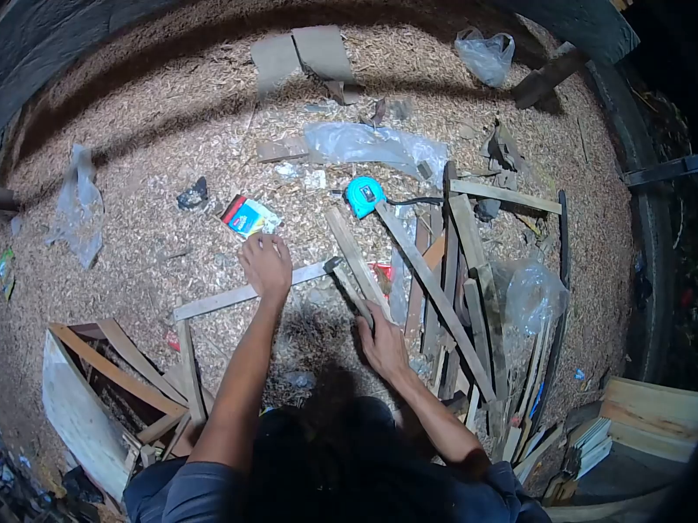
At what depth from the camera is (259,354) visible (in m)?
0.324

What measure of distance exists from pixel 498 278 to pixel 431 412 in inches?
12.81

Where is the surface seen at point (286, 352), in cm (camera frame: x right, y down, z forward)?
(-12.7, 19.0, 52.5)

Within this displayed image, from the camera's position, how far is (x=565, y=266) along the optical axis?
635mm

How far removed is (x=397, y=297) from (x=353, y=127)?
391 mm

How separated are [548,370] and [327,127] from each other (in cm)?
94.0

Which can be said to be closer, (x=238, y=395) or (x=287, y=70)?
(x=238, y=395)

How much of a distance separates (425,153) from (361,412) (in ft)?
2.029

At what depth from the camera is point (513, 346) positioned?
0.602 meters

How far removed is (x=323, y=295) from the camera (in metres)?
0.546

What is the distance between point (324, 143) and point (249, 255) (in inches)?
11.57

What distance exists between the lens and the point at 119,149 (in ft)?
1.504

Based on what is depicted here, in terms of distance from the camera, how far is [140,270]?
1.546 feet

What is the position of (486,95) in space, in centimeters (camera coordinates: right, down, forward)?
(40.9, -47.4, 59.5)

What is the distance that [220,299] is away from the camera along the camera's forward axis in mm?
481

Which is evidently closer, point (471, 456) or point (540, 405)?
point (471, 456)

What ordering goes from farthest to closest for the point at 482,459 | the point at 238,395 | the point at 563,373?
the point at 563,373 > the point at 482,459 > the point at 238,395

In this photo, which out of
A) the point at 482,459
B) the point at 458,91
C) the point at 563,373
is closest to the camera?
the point at 482,459

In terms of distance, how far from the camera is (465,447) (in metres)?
0.321

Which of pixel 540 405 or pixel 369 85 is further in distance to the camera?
pixel 540 405

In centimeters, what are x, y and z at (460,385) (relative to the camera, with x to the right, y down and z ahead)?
(28.1, 30.4, 57.5)

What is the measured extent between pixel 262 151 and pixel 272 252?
229mm

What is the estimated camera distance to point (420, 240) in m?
0.571
